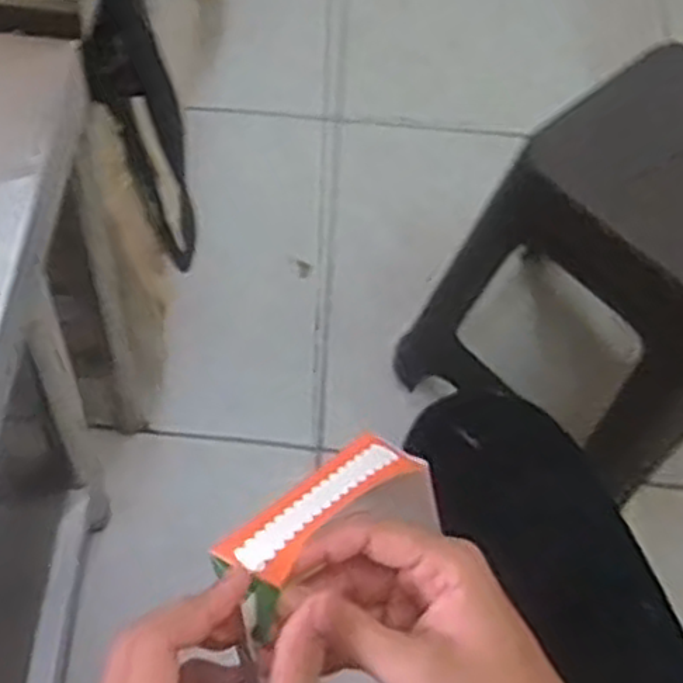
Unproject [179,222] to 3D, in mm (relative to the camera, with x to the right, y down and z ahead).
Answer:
(-184, -135, 1009)

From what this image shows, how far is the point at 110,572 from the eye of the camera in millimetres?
1202

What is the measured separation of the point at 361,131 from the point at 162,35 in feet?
1.233

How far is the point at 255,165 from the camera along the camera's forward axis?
4.765 ft

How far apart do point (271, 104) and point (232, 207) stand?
1.434 feet

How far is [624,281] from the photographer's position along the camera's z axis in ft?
3.116

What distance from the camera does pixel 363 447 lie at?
462mm

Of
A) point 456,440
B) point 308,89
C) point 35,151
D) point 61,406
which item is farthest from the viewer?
point 308,89

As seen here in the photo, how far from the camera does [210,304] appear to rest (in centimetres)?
142.9

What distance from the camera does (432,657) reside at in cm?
37.8

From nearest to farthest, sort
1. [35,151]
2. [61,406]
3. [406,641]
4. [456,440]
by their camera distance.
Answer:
[406,641], [35,151], [456,440], [61,406]

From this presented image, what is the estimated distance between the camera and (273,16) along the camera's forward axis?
5.679 feet

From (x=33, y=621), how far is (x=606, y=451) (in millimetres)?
799

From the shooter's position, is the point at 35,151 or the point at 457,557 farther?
the point at 35,151

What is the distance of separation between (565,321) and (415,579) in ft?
3.381

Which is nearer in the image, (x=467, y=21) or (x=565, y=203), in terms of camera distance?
(x=565, y=203)

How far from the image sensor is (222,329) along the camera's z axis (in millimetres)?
1438

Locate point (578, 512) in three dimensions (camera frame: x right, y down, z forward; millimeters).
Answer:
(160, 115, 673)

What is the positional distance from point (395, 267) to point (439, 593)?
45.56 inches

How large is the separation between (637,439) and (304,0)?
3.306 feet

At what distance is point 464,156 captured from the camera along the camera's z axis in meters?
1.557

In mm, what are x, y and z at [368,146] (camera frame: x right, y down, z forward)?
(44, -331, 1538)
